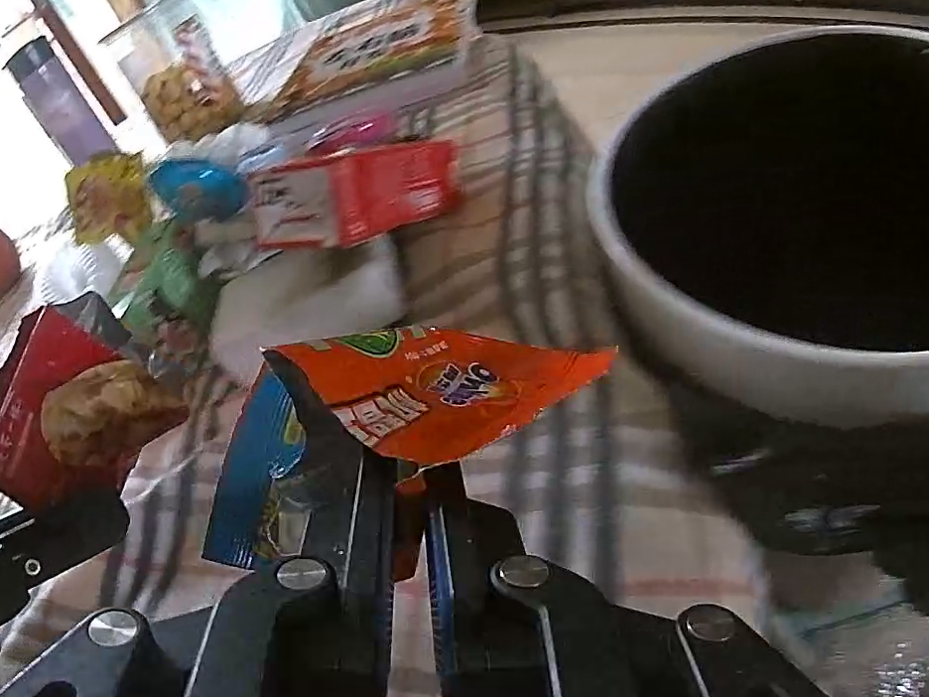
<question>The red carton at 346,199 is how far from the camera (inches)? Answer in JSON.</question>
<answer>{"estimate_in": 8}</answer>
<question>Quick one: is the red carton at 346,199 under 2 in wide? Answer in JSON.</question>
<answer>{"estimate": true}</answer>
